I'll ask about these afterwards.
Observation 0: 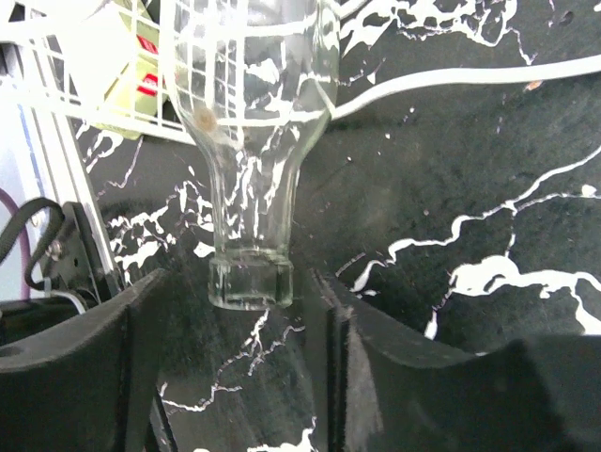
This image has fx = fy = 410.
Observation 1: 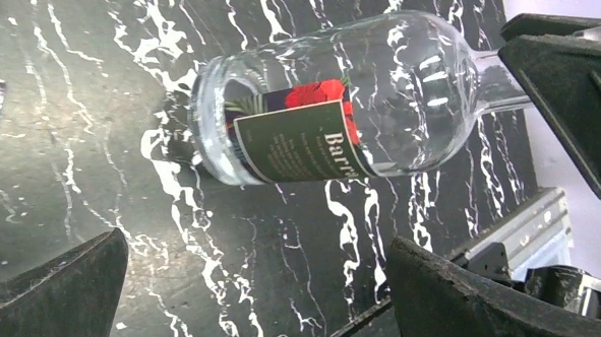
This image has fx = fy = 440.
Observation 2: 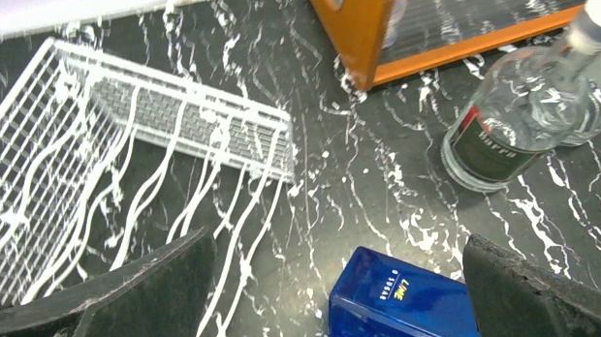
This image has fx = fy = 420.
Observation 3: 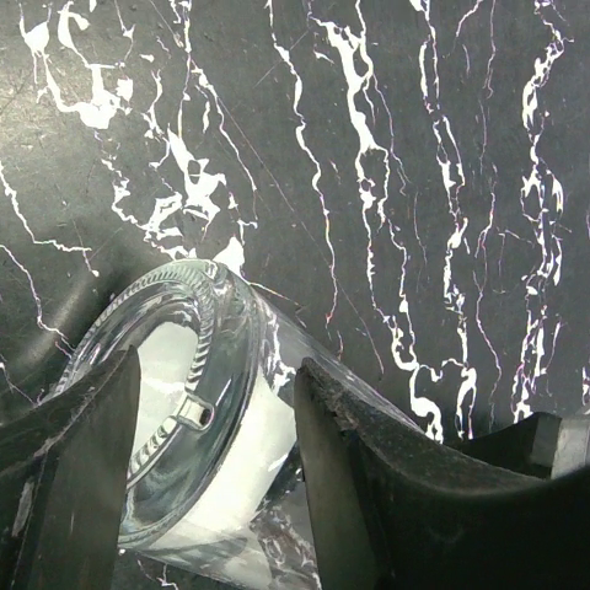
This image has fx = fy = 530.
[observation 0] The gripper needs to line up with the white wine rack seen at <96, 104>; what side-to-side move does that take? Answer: 8.2 cm left, more or less.
